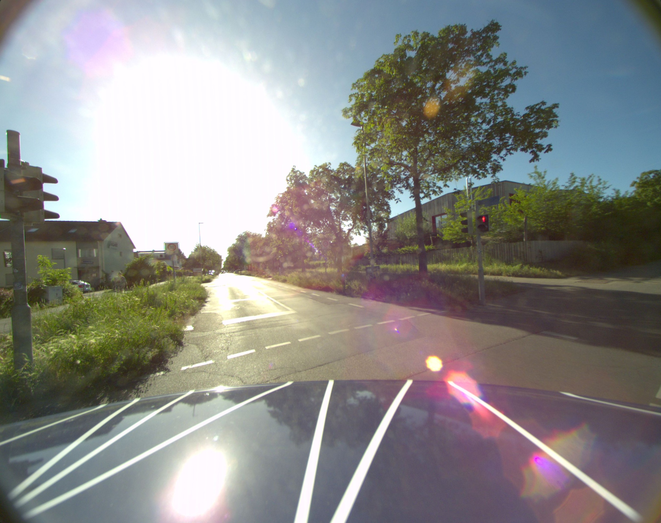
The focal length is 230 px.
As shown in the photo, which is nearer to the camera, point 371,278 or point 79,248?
point 371,278

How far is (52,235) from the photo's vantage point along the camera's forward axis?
28422 millimetres

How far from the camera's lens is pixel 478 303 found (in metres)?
7.81

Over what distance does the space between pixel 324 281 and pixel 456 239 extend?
1299 cm

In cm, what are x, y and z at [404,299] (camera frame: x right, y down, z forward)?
(262, 128, 833)

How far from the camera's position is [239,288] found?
1913cm

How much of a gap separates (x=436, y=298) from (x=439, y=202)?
23752mm

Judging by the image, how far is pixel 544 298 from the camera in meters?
8.25

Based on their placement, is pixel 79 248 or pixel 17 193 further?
pixel 79 248

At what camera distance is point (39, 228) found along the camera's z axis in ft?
11.0

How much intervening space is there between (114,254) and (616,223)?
5559cm

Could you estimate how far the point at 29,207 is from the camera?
3232 millimetres

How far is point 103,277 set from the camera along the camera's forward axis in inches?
1165

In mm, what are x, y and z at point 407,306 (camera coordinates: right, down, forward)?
(2682, 1474, 8200)

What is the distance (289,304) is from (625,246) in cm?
2517

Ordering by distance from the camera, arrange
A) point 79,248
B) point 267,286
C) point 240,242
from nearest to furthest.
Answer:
1. point 267,286
2. point 79,248
3. point 240,242

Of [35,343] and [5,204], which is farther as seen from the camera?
[35,343]

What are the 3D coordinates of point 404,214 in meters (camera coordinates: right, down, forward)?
(10.43, -7.11, 33.53)

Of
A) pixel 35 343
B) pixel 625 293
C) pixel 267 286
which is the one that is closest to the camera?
pixel 35 343

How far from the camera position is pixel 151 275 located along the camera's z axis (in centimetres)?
3037

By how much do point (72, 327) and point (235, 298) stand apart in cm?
786

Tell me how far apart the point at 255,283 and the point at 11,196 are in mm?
21180

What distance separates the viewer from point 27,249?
27066mm
